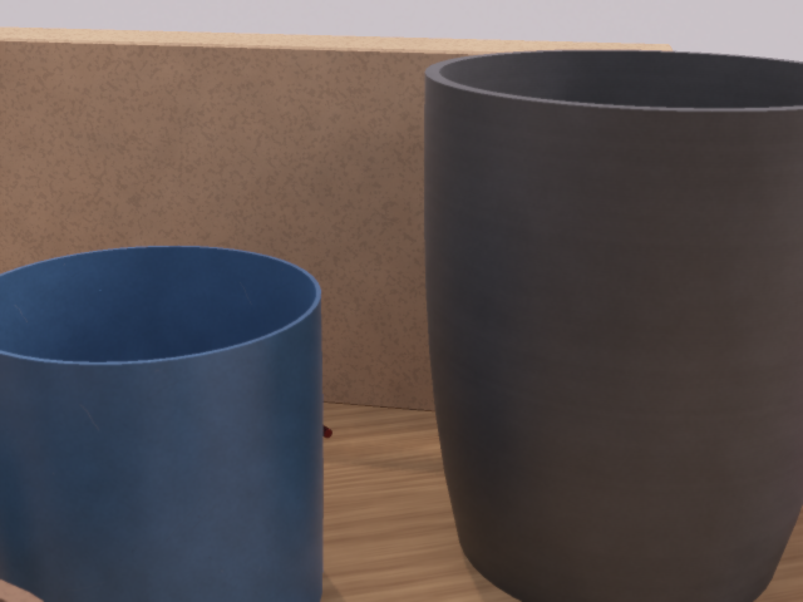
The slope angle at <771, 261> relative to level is 89°.
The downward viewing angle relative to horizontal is 19°.
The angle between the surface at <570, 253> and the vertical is 1°.
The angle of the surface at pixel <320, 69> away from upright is 0°.
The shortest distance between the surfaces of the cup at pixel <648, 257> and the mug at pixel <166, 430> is 2.5 centimeters.
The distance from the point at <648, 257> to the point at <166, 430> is 9.3 centimeters.
